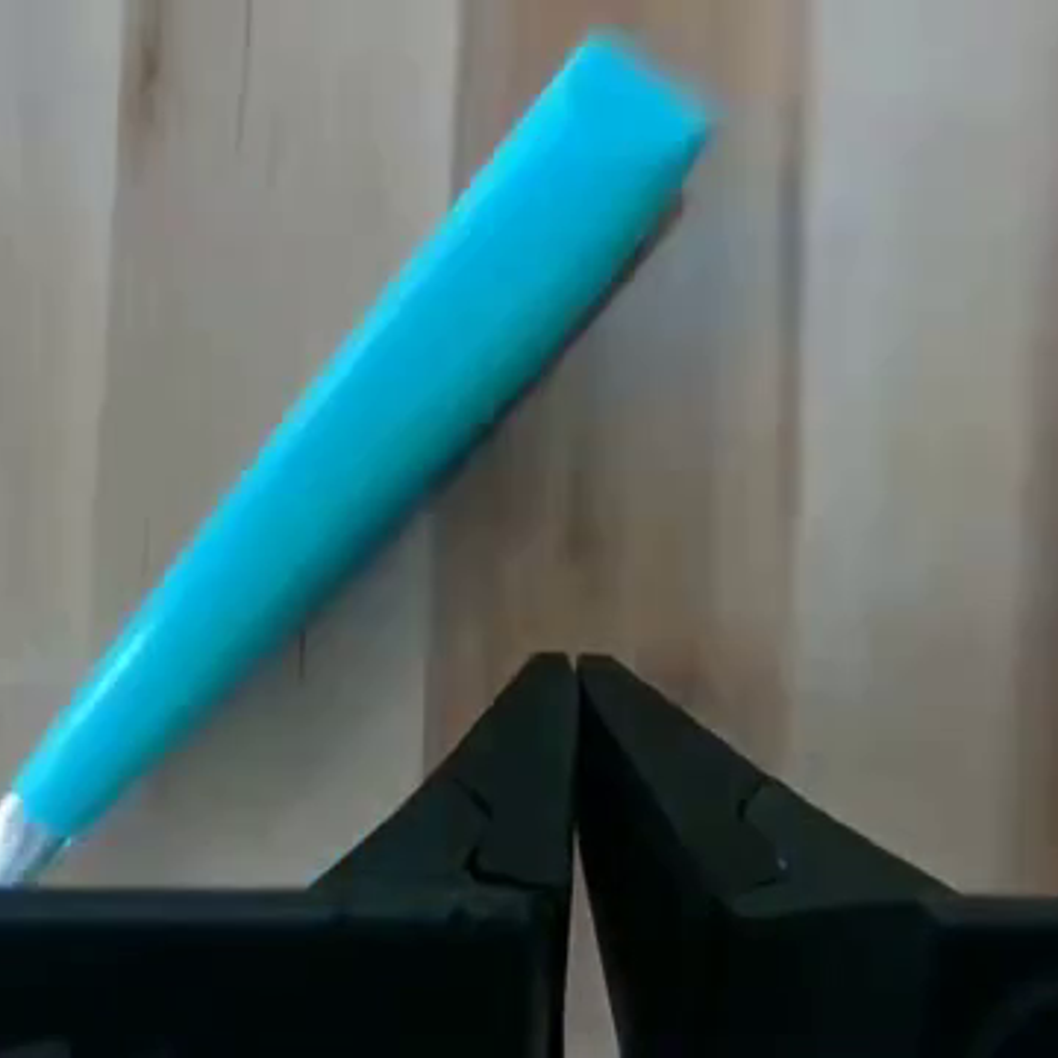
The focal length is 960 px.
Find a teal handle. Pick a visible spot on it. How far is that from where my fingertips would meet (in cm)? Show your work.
Where the fingertips would meet: pixel (589, 705), depth ≈ 11.0 cm
Teal handle: pixel (471, 321), depth ≈ 10.1 cm
Ahead = object depth - fingertip depth = 10.1 - 11.0 = -0.9 cm
Right of the fingertips ≈ -1.3 cm
Down from the fingertips ≈ -4.2 cm
Distance = √(ahead² + right² + down²) = √((-0.9)² + (-1.3)² + (-4.2)²) = 4.5 cm
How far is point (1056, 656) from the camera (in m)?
0.111
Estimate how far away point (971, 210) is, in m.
0.112
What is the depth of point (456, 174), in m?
0.117
